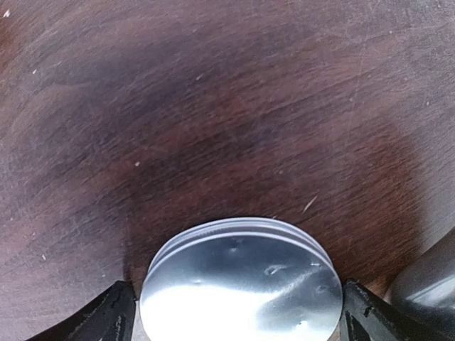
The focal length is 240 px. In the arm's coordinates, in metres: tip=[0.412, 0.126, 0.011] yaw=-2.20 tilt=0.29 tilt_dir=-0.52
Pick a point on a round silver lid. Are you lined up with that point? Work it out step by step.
Round silver lid: at (237, 278)
Going straight down, the gripper lands at: (234, 297)
Gap right in the image ≈ 0.001 m
Gap up in the image ≈ 0.019 m
Image right, in the arm's axes = (cos(yaw), sin(yaw)) = (cos(-2.20), sin(-2.20)) = (-0.589, -0.808)
Image up, in the arm's axes = (-sin(yaw), cos(yaw)) = (0.808, -0.589)
Move = gap right · image right + gap up · image up = 0.001 · (-0.589, -0.808) + 0.019 · (0.808, -0.589) = (0.015, -0.012) m
Goal = tip + move = (0.412, 0.126) + (0.015, -0.012) = (0.427, 0.114) m
Length of the move = √(0.015² + (-0.012)²) = 0.019 m
Lined up (within 0.02 m)? 0.019 < 0.02, so yes
